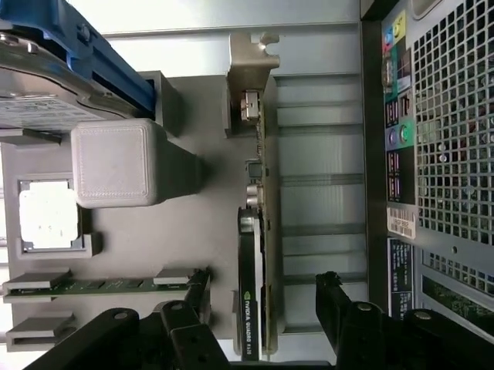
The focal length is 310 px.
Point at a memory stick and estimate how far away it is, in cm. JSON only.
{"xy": [93, 284], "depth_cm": 22.7}
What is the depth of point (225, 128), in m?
0.197
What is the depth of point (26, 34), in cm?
9.0
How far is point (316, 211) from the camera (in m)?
0.243
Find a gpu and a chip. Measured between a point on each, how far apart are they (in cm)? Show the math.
Gpu: at (257, 202), depth ≈ 16.6 cm
Chip: at (48, 216), depth ≈ 22.5 cm
Offset across the image ≈ 15.5 cm
Depth offset = 22.5 - 16.6 = 5.9 cm
Total distance = √(offset across the image² + depth offset²) = √(15.5² + 5.9²) = 16.6 cm
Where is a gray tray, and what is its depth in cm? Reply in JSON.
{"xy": [208, 231], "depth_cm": 24.1}
